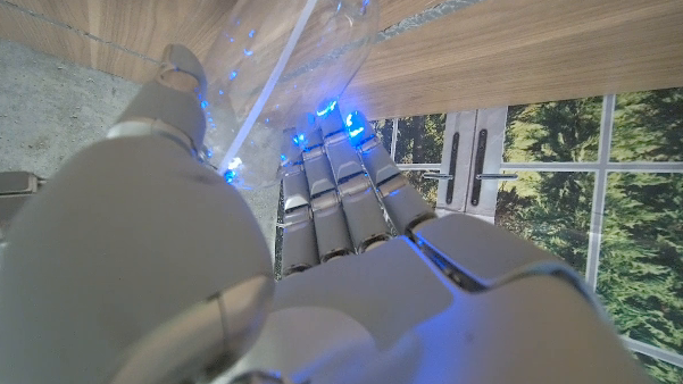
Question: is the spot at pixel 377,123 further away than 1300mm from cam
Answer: no

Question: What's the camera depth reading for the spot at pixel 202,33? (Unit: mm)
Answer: approximately 349mm

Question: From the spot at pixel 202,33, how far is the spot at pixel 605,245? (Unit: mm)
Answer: approximately 593mm

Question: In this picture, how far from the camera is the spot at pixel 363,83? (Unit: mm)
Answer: approximately 430mm

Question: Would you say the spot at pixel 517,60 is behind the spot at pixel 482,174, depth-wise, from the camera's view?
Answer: no

